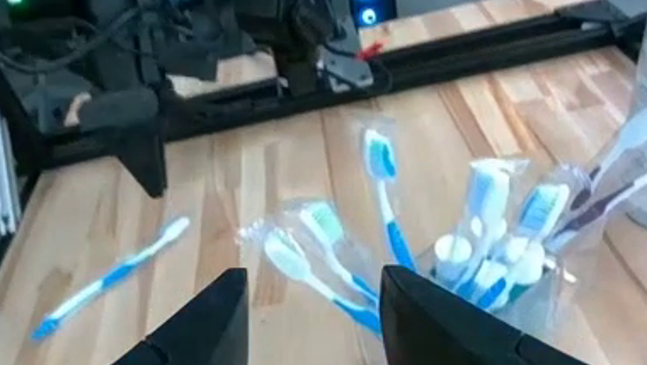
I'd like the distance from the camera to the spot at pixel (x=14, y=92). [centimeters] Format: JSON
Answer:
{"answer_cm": 64.1}
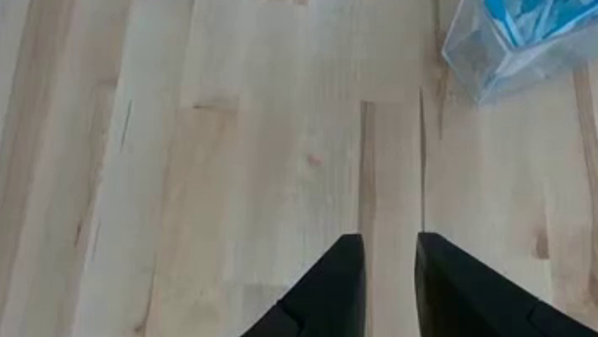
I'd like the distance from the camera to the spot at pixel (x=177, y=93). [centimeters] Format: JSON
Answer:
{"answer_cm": 40.5}
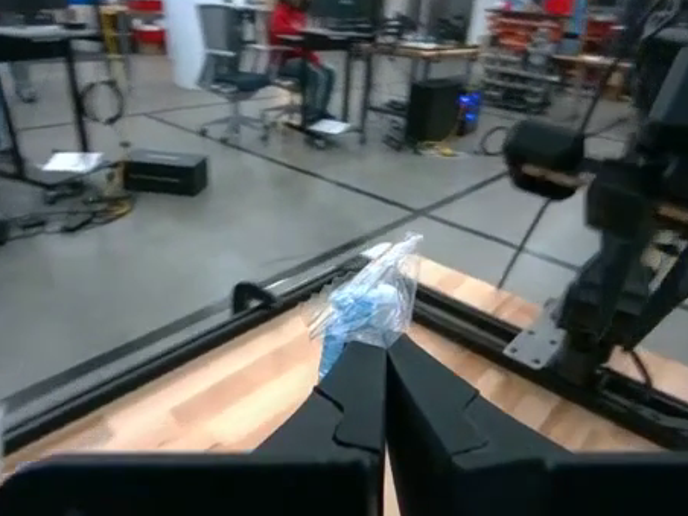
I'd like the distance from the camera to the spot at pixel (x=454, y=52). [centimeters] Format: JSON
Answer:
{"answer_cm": 455.0}
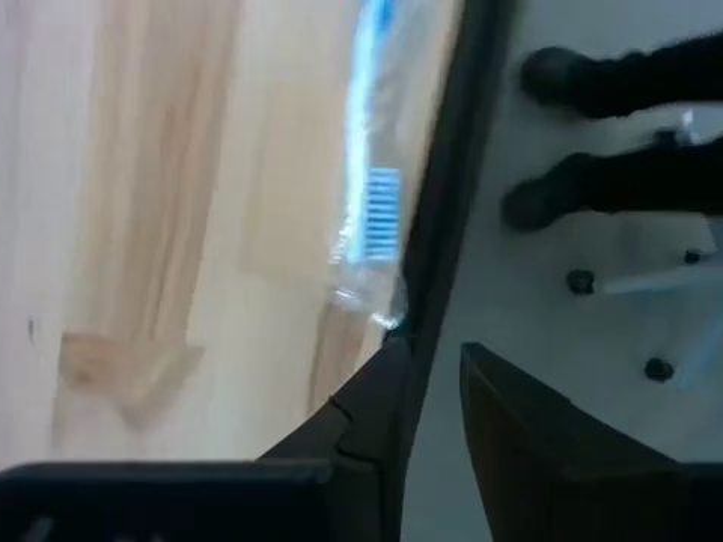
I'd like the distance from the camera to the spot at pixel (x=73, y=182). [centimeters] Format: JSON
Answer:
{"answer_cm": 13.7}
